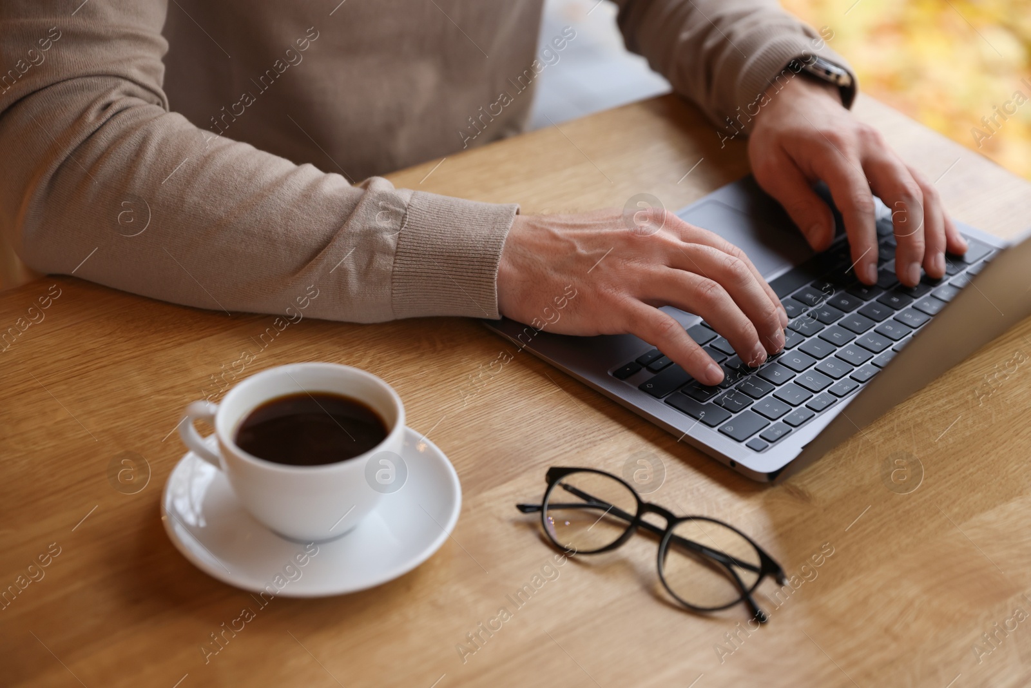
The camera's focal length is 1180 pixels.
### farther from camera: the laptop keyboard seen at (814, 345) or the white ceramic cup seen at (297, 485)?
Looks like the laptop keyboard.

### farther from camera: the saucer seen at (316, 562) or the point at (216, 164)?
Looks like the point at (216, 164).

### farther from camera: the ribbed cuff seen at (450, 257) or the eyeglasses seen at (683, 541)?
Looks like the ribbed cuff.

